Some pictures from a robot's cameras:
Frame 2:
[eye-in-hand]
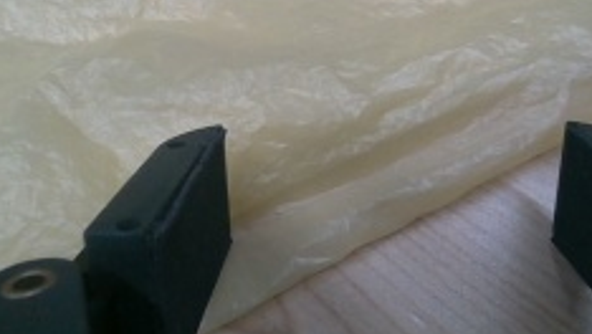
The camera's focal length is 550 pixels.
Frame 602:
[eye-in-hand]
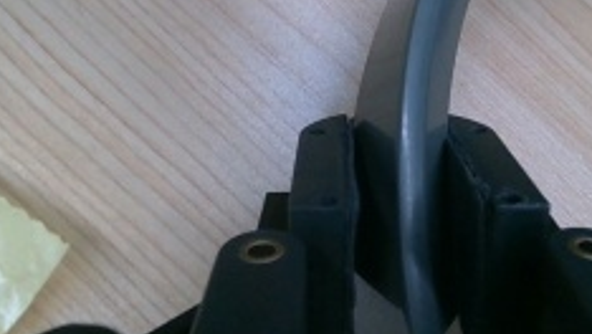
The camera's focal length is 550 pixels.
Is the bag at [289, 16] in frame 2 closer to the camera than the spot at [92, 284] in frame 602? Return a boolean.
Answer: False
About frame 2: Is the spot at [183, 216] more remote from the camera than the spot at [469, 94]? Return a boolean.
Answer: False
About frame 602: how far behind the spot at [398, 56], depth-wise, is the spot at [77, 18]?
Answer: 0.044 meters.
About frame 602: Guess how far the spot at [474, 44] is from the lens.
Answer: 0.146 meters.
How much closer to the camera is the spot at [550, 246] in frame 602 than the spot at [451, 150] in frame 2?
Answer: 0.049 meters.
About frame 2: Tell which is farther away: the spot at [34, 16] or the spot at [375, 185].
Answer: The spot at [34, 16].
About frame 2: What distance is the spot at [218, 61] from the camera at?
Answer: 0.130 meters.
